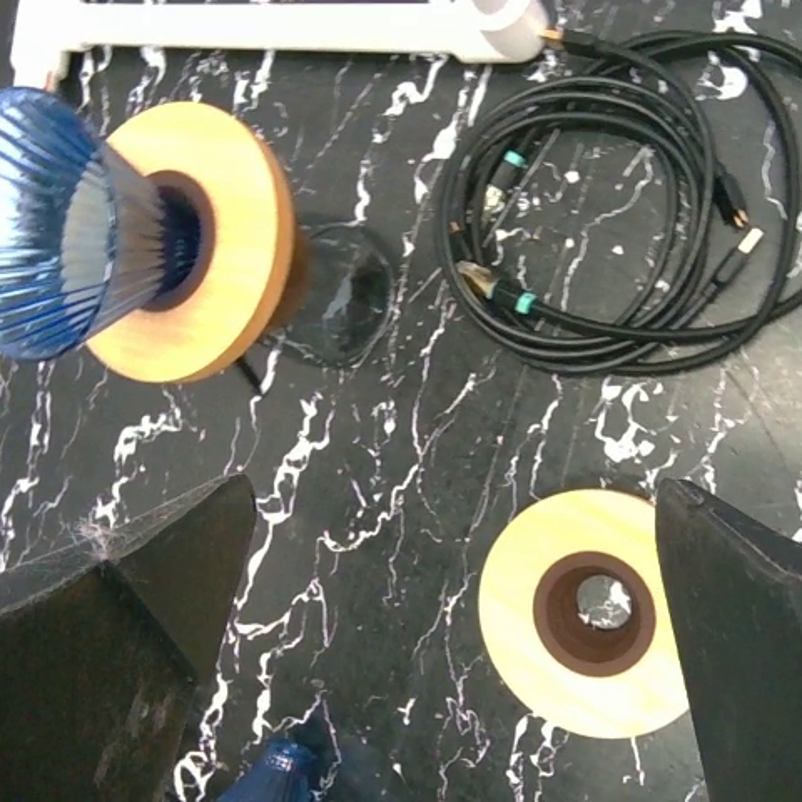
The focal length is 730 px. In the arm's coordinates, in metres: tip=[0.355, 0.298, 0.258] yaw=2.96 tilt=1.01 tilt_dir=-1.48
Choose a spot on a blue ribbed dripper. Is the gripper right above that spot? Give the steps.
Blue ribbed dripper: at (69, 241)
Spot straight below the gripper: (651, 478)
Gap right in the image ≈ -0.196 m
Gap up in the image ≈ 0.098 m
Image right, in the arm's axes = (cos(yaw), sin(yaw)) = (cos(2.96), sin(2.96)) = (-0.984, 0.181)
Image up, in the arm's axes = (-sin(yaw), cos(yaw)) = (-0.181, -0.984)
Move = gap right × image right + gap up × image up = -0.196 × (-0.984, 0.181) + 0.098 × (-0.181, -0.984) = (0.175, -0.132) m
Goal = tip + move = (0.355, 0.298) + (0.175, -0.132) = (0.530, 0.166) m
Length of the move = √(0.175² + (-0.132)²) = 0.219 m
Lined up (within 0.02 m)? 0.219 ≥ 0.02, so no
